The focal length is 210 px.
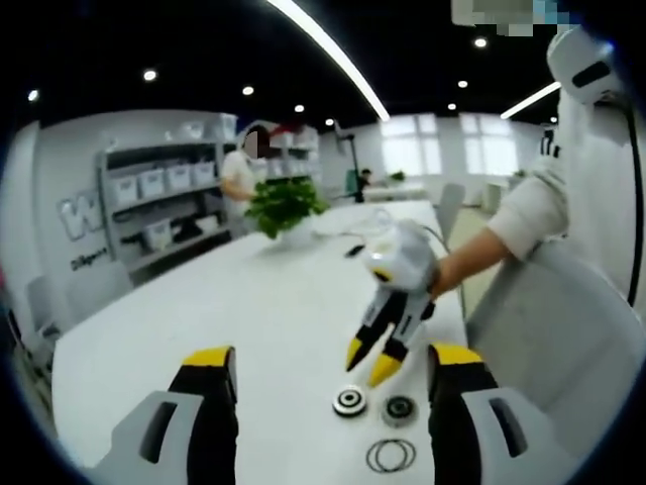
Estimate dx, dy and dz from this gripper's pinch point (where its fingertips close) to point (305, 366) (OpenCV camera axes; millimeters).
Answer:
(-39, 128, 187)

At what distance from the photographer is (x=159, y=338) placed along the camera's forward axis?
37.0 centimetres

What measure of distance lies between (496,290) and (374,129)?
528.5 cm

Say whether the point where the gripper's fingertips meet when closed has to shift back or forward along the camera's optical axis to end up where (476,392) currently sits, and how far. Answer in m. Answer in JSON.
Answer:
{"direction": "back", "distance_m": 0.061}

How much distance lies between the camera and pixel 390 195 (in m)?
3.28

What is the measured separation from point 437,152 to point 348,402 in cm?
524.5

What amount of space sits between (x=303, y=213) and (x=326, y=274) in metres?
0.32

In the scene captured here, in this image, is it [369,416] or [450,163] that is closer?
[369,416]

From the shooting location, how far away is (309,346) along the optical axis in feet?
1.14

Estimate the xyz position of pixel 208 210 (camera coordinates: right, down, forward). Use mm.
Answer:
(-1678, -532, 2661)

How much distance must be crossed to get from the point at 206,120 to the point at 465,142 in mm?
5219

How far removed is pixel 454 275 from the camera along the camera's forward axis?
0.27m

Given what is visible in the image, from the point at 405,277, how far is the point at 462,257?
0.12 meters

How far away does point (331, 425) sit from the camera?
0.640 feet

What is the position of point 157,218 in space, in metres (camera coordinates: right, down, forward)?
(-2.069, -0.362, 2.000)

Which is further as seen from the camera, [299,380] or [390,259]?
[299,380]

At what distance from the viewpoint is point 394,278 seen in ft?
0.77

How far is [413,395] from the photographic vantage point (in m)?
0.22

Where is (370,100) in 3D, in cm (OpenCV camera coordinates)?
(81.2, -277.5, 328.4)

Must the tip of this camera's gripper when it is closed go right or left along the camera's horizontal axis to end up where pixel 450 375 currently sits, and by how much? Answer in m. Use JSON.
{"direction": "right", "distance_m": 0.053}

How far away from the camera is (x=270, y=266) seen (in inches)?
30.07

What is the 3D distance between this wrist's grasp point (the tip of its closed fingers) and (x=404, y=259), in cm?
14.1

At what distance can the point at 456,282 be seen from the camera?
269 millimetres

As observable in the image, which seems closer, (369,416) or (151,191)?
(369,416)

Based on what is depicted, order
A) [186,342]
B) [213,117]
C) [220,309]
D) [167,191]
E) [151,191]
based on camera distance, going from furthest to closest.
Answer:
[213,117]
[167,191]
[151,191]
[220,309]
[186,342]

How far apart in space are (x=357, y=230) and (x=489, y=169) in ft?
15.79

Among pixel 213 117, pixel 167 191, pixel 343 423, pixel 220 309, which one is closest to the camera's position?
pixel 343 423
